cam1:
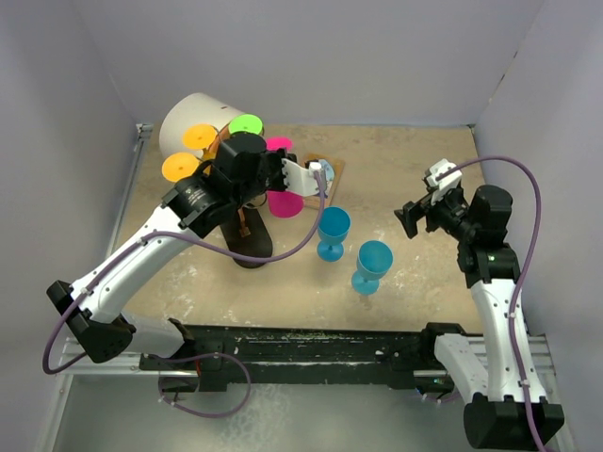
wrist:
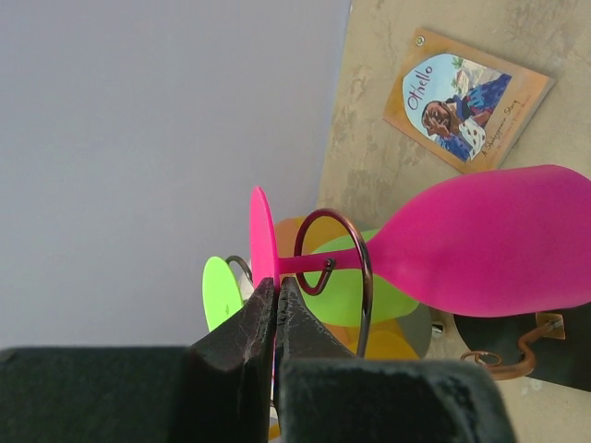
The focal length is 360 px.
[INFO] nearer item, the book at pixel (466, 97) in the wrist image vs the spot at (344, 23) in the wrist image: the book at pixel (466, 97) in the wrist image
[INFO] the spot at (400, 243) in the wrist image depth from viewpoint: 15.9 centimeters
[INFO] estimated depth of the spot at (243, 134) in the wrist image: 59.8 centimeters
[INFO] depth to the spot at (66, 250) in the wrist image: 51.7 centimeters
